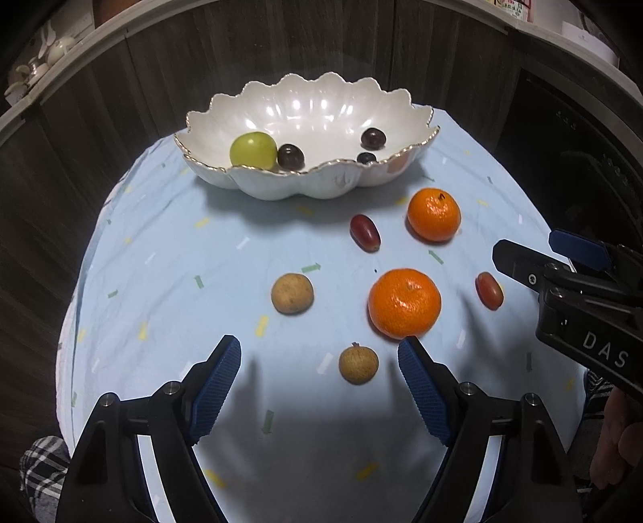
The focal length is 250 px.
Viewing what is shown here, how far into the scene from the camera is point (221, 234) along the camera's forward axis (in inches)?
8.06

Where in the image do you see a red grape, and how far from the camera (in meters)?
(365, 232), 0.187 meters

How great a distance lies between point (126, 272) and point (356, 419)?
23.0 cm

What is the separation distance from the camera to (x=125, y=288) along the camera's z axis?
0.573ft

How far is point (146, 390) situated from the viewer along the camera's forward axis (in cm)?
13.0

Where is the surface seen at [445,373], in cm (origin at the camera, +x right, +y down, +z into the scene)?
(4.8, 3.8, 7.9)

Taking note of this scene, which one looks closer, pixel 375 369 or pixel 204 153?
pixel 375 369

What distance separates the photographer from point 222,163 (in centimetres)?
23.7

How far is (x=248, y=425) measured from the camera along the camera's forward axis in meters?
0.124

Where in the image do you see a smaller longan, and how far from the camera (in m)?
(358,364), 0.129 m

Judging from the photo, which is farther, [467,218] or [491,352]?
[467,218]

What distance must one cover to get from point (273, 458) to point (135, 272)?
19.4cm

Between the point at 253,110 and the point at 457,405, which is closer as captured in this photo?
the point at 457,405

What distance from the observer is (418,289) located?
134mm

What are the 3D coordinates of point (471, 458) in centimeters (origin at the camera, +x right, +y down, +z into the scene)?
(4.0, 4.8, 4.1)

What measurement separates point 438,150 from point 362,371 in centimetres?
29.4

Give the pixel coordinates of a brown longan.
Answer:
(292, 293)

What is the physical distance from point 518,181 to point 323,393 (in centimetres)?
79.7

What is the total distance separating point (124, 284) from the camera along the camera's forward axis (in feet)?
0.581

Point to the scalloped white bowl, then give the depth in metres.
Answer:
[322, 101], 0.301 metres

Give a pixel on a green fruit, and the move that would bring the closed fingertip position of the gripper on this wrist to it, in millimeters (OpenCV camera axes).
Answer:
(253,150), offset (-60, -150, 75)

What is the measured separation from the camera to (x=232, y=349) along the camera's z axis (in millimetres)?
102
